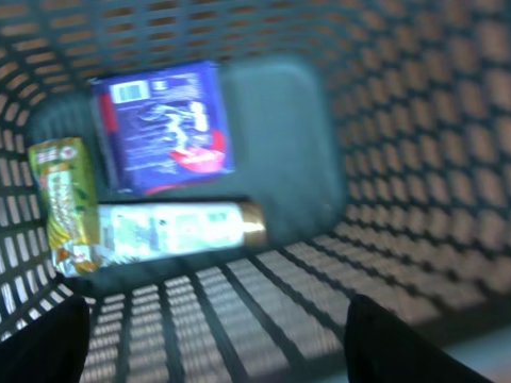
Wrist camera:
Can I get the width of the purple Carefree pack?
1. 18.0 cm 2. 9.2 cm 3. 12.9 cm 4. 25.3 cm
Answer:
3
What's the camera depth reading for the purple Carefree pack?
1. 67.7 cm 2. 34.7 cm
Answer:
2
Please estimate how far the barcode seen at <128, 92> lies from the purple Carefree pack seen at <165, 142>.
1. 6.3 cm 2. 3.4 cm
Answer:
1
